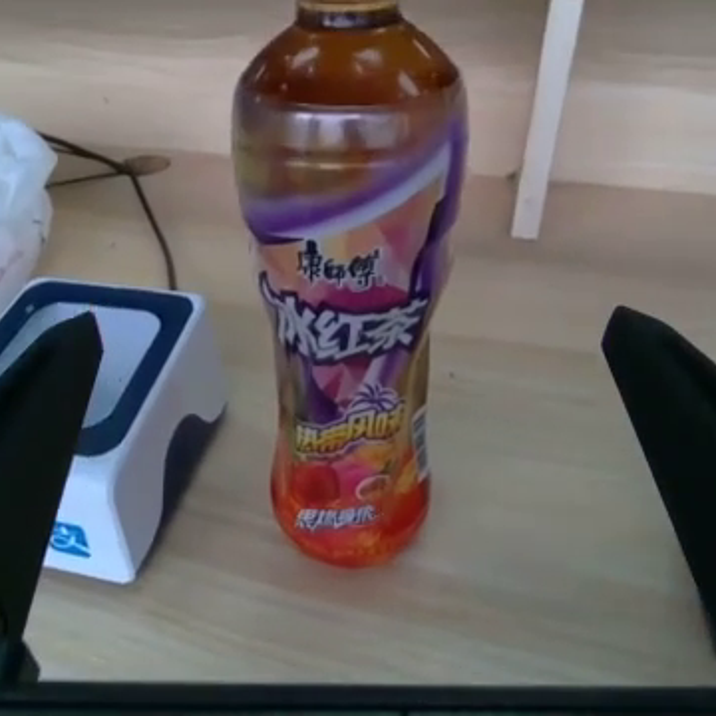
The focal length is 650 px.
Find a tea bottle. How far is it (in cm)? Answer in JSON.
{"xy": [349, 297], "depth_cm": 17.0}
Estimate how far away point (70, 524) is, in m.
0.237
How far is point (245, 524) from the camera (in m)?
0.275
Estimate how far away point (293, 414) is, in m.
0.211
